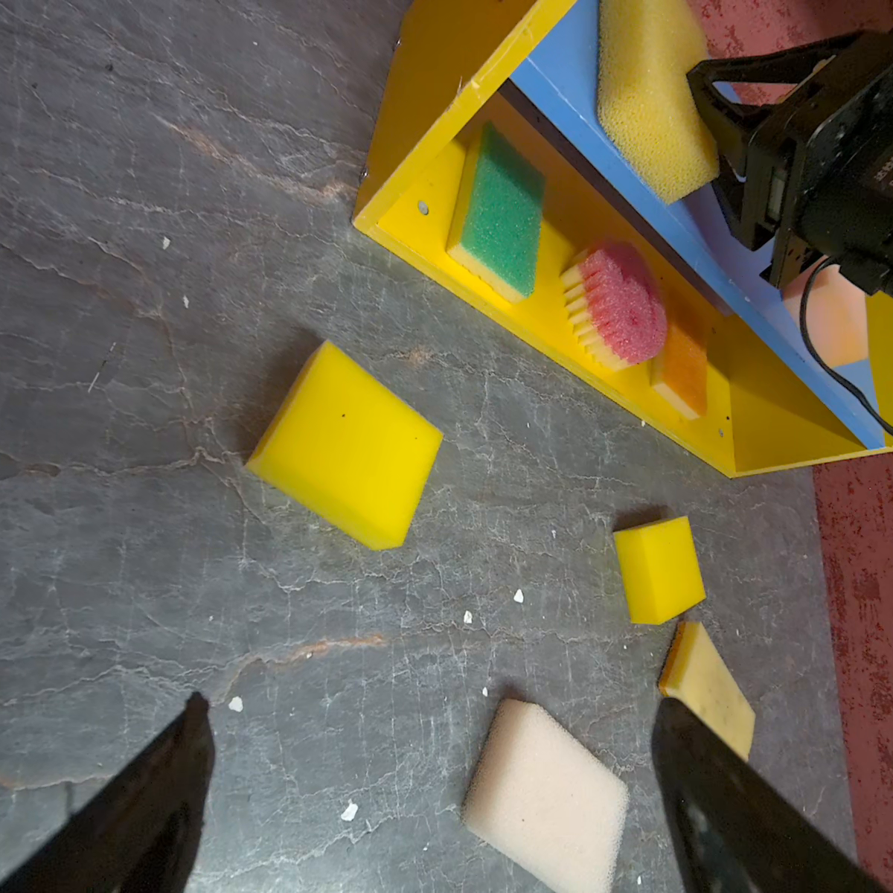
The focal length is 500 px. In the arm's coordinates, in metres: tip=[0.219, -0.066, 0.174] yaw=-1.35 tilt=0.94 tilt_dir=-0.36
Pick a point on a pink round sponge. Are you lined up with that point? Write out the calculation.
Pink round sponge: pixel (614, 305)
Where the gripper would land if it went straight down: (198, 657)
Offset right in the picture ≈ 0.279 m
Offset up in the picture ≈ 0.237 m
Picture right, in the arm's axes = (cos(yaw), sin(yaw)) = (cos(-1.35), sin(-1.35)) = (0.219, -0.976)
Picture up, in the arm's axes = (-sin(yaw), cos(yaw)) = (0.976, 0.219)
Move = offset right × picture right + offset up × picture up = 0.279 × (0.219, -0.976) + 0.237 × (0.976, 0.219) = (0.292, -0.220) m
Goal = tip + move = (0.219, -0.066) + (0.292, -0.220) = (0.511, -0.286) m
Length of the move = √(0.292² + (-0.220)²) = 0.366 m
Lined up (within 0.02 m)? 0.366 ≥ 0.02, so no
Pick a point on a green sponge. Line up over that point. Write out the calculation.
Green sponge: pixel (500, 190)
Where the gripper would land if it went straight down: (198, 657)
Offset right in the picture ≈ 0.169 m
Offset up in the picture ≈ 0.297 m
Picture right, in the arm's axes = (cos(yaw), sin(yaw)) = (cos(-1.35), sin(-1.35)) = (0.219, -0.976)
Picture up, in the arm's axes = (-sin(yaw), cos(yaw)) = (0.976, 0.219)
Move = offset right × picture right + offset up × picture up = 0.169 × (0.219, -0.976) + 0.297 × (0.976, 0.219) = (0.327, -0.100) m
Goal = tip + move = (0.219, -0.066) + (0.327, -0.100) = (0.546, -0.166) m
Length of the move = √(0.327² + (-0.100)²) = 0.342 m
Lined up before the move (within 0.02 m)? 0.342 ≥ 0.02, so no
